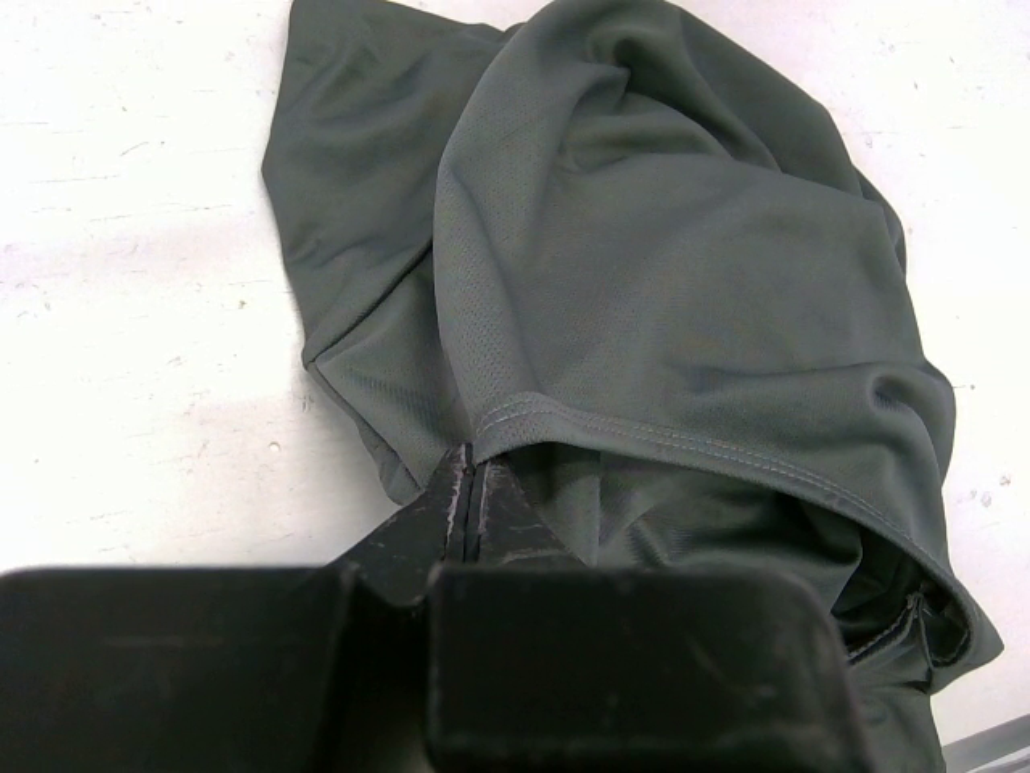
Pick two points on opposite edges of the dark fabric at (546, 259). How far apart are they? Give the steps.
True size ≈ 28.5 cm
Opposite edges: (277, 110), (941, 478)
Size in pixels = √((941 - 277)² + (478 - 110)²) = 759 px
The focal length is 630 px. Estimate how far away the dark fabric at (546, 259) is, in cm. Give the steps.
Distance from the camera = focal length × true size / size in pixels = 630 × 28.5 / 759 = 23.7 cm
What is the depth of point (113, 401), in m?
0.226
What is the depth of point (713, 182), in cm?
24.9
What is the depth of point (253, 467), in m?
0.233
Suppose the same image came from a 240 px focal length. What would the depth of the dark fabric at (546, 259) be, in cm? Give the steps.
Distance from the camera = focal length × true size / size in pixels = 240 × 28.5 / 759 = 9.0 cm
